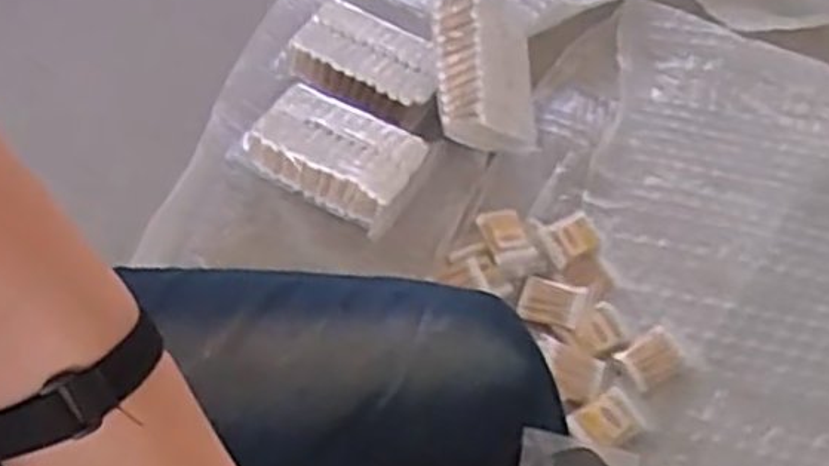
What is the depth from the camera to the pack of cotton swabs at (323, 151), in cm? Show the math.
Edge pixels: (261, 114), (408, 197)
Physical size across the line of sight ≈ 21.7 cm
Apparent size = √((408 − 261)² + (197 − 114)²) = 169 px
Focal length ≈ 920 px
Depth = focal length × physical size ÷ apparent size = 920 × 21.7 ÷ 169 = 118.1 cm
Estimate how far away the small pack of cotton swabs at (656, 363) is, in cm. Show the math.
Edge pixels: (627, 376), (677, 343)
Physical size across the line of sight ≈ 6.8 cm
Apparent size = √((677 − 627)² + (376 − 343)²) = 60 px
Depth = focal length × physical size ÷ apparent size = 920 × 6.8 ÷ 60 = 104.3 cm
